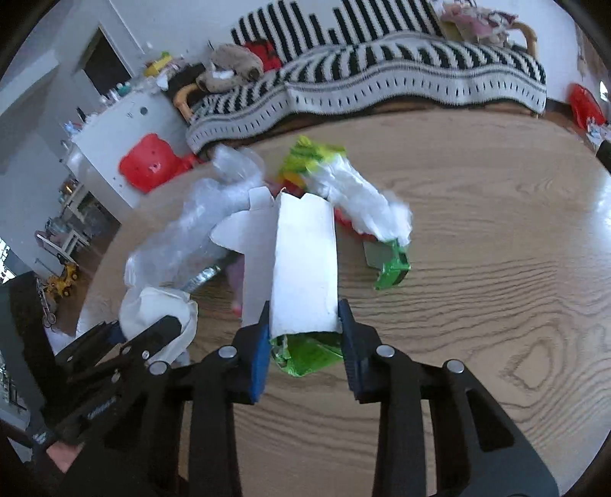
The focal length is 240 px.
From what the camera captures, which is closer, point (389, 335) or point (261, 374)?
point (261, 374)

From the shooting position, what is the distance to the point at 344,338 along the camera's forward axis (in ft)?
0.308

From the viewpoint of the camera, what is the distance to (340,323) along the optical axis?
0.114 metres

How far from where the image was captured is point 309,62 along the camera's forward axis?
0.750m

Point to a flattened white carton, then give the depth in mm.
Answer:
(306, 260), 125 mm

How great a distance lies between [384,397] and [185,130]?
1.895 meters

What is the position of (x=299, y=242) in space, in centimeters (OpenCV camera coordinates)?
(-0.4, -0.5, 12.8)

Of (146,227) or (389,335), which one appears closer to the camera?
(389,335)

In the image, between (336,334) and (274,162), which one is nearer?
(336,334)

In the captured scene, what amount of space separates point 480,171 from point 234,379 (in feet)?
0.978

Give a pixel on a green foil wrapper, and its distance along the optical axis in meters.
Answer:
(393, 268), 0.156 meters

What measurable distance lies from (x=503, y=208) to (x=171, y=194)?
2.029 ft

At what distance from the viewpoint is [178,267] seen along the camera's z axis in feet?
0.579

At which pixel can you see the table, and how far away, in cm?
[477,268], 15.6 cm

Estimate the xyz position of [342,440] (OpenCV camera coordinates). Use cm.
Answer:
(2.5, 13.3, 12.4)

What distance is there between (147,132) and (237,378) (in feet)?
5.505

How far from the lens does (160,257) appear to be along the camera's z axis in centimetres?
17.0

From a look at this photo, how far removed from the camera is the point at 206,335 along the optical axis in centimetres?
21.8

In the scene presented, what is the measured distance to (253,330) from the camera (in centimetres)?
9.2

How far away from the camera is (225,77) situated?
0.922m
